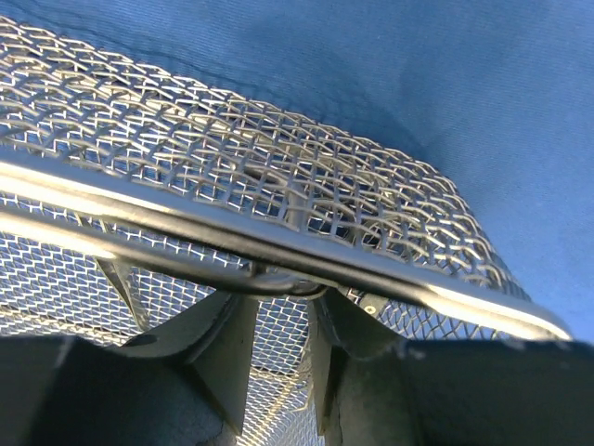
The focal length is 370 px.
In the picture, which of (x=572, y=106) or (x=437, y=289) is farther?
(x=572, y=106)

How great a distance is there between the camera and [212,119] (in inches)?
3.59

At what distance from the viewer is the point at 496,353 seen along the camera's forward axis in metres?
0.032

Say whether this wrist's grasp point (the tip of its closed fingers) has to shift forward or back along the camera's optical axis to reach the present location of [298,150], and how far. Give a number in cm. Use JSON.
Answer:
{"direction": "back", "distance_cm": 5.7}

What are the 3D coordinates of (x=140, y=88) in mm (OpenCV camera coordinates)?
(-41, -36, 95)

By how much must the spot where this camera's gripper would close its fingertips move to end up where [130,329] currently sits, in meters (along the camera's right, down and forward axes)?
(-0.087, 0.040, 0.054)

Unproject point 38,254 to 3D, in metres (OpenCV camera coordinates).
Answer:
(-0.121, 0.013, 0.170)

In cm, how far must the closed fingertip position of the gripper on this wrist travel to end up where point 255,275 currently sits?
8.2

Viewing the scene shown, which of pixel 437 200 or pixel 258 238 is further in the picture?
pixel 437 200

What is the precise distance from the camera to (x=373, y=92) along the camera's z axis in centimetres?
10.6

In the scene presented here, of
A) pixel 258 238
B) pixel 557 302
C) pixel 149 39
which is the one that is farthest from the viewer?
pixel 557 302

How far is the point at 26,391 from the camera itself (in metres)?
0.030

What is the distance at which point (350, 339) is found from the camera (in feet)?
0.240

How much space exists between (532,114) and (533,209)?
3.7 centimetres

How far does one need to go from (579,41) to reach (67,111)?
0.124m

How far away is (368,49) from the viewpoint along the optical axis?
9.9 centimetres

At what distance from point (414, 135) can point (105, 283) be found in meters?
0.157

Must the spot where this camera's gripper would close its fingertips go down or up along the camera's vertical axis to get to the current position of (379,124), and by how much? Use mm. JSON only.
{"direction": "up", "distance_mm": 49}

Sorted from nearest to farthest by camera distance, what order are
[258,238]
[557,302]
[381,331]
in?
[258,238], [381,331], [557,302]

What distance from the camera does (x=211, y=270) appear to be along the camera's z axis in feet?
0.215

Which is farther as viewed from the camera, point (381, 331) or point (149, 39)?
point (149, 39)

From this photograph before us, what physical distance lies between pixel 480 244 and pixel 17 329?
24.6cm

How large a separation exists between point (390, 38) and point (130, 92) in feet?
0.227

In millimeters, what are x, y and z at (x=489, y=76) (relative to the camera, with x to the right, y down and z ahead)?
(54, -42, 100)

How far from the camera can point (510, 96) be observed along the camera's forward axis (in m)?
0.103

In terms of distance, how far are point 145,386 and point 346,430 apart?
34 millimetres

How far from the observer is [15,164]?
0.054 metres
